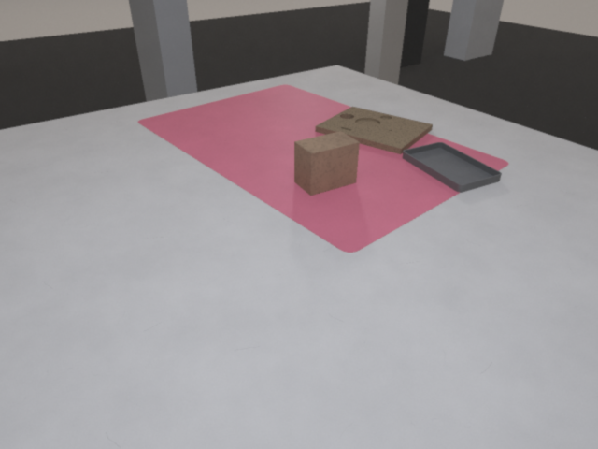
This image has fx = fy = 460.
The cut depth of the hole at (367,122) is 0.4 cm.
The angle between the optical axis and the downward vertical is 57°.
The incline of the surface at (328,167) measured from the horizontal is 90°.
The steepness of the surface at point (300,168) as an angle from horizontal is 90°.
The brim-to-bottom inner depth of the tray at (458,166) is 0.8 cm.
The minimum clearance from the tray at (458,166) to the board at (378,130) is 0.7 cm.
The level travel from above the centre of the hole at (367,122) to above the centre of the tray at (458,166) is 16.3 cm.
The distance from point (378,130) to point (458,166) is 13.4 cm.
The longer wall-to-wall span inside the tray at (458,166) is 10.6 cm.
